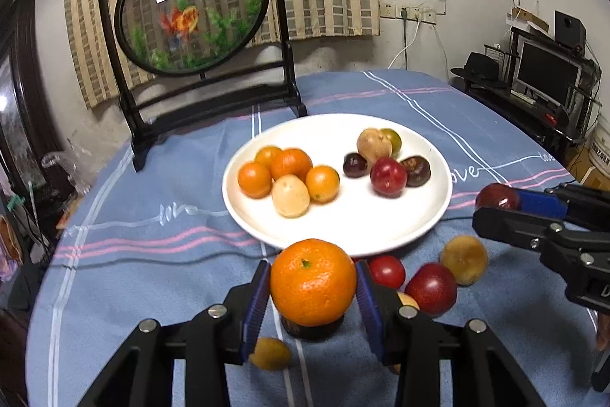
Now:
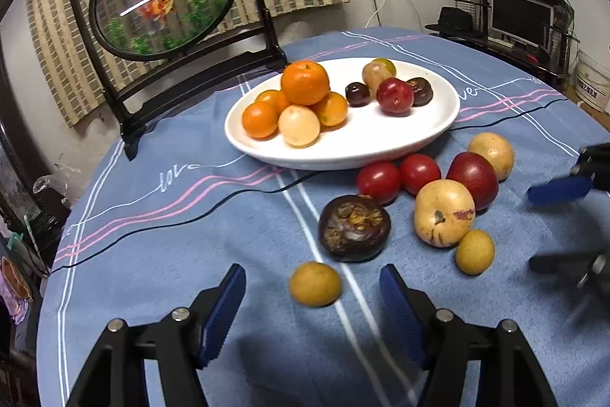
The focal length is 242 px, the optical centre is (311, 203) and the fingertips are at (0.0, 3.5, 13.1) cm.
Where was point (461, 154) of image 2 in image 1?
[428, 265]
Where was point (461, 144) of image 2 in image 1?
[440, 239]
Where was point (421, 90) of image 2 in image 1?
[417, 173]
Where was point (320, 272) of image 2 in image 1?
[274, 348]
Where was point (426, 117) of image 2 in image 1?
[414, 208]
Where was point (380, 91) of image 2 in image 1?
[374, 170]
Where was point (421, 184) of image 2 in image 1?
[382, 286]
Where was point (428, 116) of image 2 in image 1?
[416, 207]
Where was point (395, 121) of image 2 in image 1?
[383, 204]
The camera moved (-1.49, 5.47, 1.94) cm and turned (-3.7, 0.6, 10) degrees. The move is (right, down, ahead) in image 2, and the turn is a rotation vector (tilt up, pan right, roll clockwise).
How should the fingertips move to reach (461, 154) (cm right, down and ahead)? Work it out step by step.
In image 1: (428, 265)
Lens distortion: too large to triangulate
Estimated depth ~ 14.3 cm
Right of the camera ~ 10.5 cm
Down from the camera ~ -3.5 cm
Offset = (right, down, depth) - fingertips = (10.5, -3.5, 14.3) - (0.0, 3.5, 13.1) = (10.5, -7.0, 1.2) cm
Between the fingers? no
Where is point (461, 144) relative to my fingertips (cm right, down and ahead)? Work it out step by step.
In image 1: (440, 239)
Lens distortion: too large to triangulate
Estimated depth ~ 19.0 cm
Right of the camera ~ 14.0 cm
Down from the camera ~ -5.6 cm
Offset = (right, down, depth) - fingertips = (14.0, -5.6, 19.0) - (0.0, 3.5, 13.1) = (14.0, -9.1, 5.9) cm
Between the fingers? no
